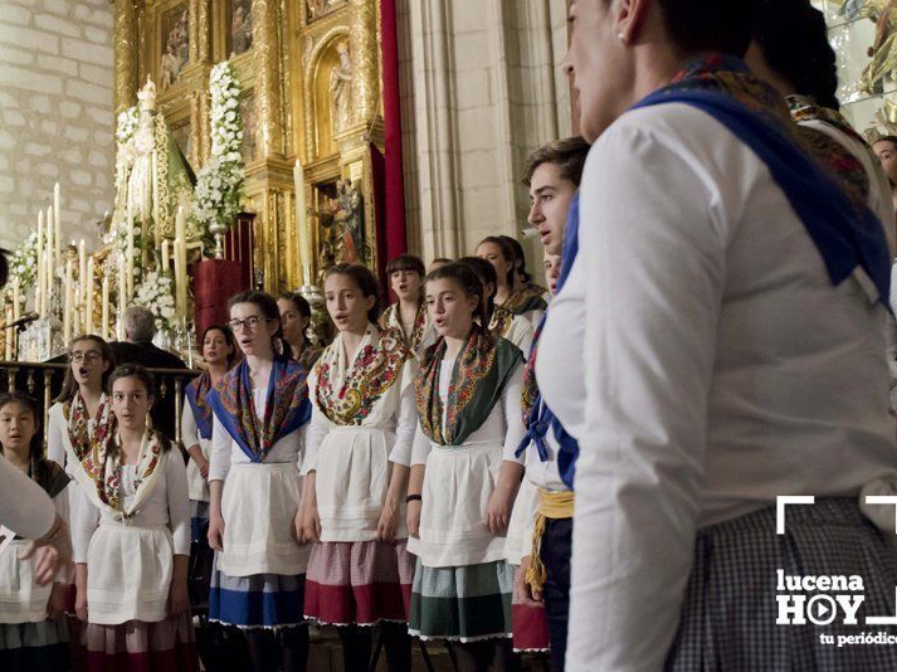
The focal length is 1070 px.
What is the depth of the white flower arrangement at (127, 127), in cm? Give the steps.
Opposite edges: (129, 106), (123, 144)
Actual size ≈ 35.6 cm
Size in the image = sqrt((129 - 123)^2 + (144 - 106)^2) = 38 px
Depth = focal length * actual size / size in the image = 1070 * 35.6 / 38 = 1002.4 cm
